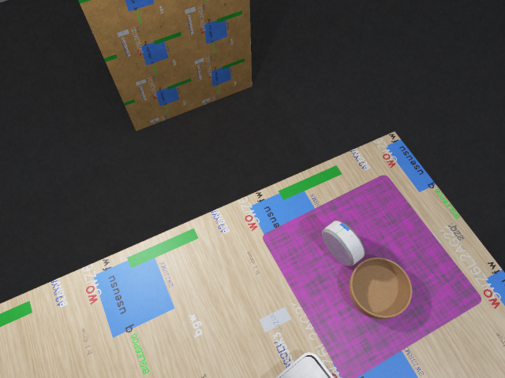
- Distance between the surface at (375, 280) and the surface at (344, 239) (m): 0.12
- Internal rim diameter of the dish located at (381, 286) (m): 0.10
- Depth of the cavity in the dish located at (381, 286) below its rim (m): 0.03
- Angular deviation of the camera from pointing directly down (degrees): 28
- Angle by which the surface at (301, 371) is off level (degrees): 0
